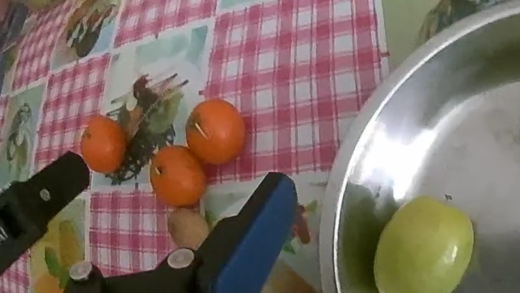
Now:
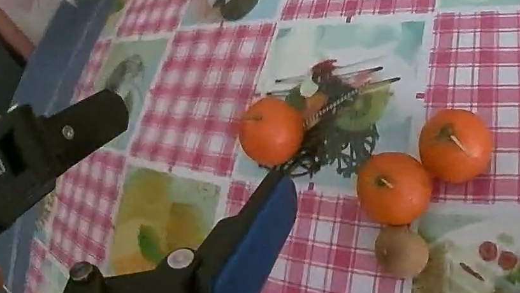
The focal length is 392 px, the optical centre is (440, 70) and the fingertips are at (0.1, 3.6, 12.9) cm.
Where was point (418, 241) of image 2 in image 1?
[196, 219]
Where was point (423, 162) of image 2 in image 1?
[190, 149]
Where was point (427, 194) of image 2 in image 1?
[199, 177]
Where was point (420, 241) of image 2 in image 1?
[199, 219]
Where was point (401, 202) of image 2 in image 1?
[171, 185]
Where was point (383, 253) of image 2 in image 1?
[171, 231]
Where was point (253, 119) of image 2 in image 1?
[86, 136]
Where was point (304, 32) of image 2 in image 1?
[128, 54]
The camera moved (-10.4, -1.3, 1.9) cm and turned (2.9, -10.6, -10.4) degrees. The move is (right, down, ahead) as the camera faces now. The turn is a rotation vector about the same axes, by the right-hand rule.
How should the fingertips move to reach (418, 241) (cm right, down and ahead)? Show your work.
Match in image 1: (196, 219)
Lens distortion: too large to triangulate
Estimated depth ≈ 17.0 cm
Right of the camera ≈ -1.0 cm
Down from the camera ≈ 8.0 cm
Offset = (right, down, depth) − fingertips = (-1.0, 8.0, 17.0) − (0.1, 3.6, 12.9) = (-1.1, 4.4, 4.1) cm
Would the fingertips close on that exact spot? no
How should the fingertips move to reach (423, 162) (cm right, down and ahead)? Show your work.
Match in image 1: (190, 149)
Lens distortion: too large to triangulate
Estimated depth ≈ 18.9 cm
Right of the camera = (x − centre x) × depth / focal length = (423 − 440) × 18.9 / 392 = -0.8 cm
Down from the camera = (y − centre y) × depth / focal length = (162 − 70) × 18.9 / 392 = 4.4 cm
Offset = (right, down, depth) − fingertips = (-0.8, 4.4, 18.9) − (0.1, 3.6, 12.9) = (-0.9, 0.8, 6.0) cm
Would the fingertips close on that exact spot? no
